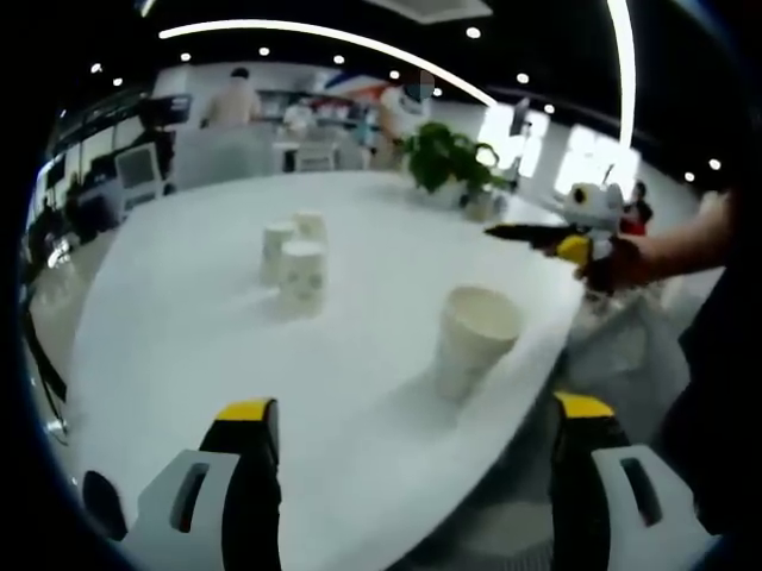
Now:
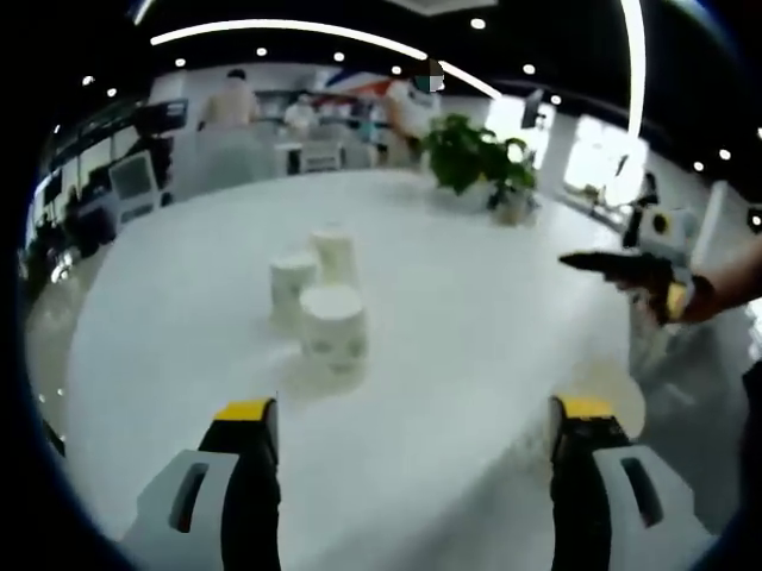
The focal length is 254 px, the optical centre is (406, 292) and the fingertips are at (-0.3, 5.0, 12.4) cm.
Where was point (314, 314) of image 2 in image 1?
[290, 253]
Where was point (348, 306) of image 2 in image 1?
[311, 250]
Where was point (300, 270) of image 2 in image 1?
[284, 232]
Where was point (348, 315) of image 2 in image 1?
[310, 254]
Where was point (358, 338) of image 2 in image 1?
[317, 273]
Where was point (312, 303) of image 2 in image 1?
[289, 248]
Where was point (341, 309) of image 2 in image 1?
[306, 251]
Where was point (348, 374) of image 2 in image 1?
[309, 301]
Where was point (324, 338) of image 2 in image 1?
[294, 270]
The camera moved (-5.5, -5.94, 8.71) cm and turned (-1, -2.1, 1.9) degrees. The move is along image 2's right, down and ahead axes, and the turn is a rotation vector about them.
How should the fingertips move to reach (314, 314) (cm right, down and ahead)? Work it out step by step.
Match in image 1: (290, 253)
Lens distortion: too large to triangulate
Estimated depth ~ 17.4 cm
Right of the camera ~ -6.6 cm
Down from the camera ~ 1.6 cm
Offset = (right, down, depth) - fingertips = (-6.6, 1.6, 17.4) - (-0.3, 5.0, 12.4) = (-6.3, -3.4, 5.0) cm
Between the fingers? no
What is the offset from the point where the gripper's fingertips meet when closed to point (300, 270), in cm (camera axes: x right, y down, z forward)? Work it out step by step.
Match in image 1: (284, 232)
Lens distortion: too large to triangulate
Estimated depth ~ 21.7 cm
Right of the camera ~ -9.6 cm
Down from the camera ~ -2.0 cm
Offset = (right, down, depth) - fingertips = (-9.6, -2.0, 21.7) - (-0.3, 5.0, 12.4) = (-9.3, -7.0, 9.3) cm
Between the fingers? no
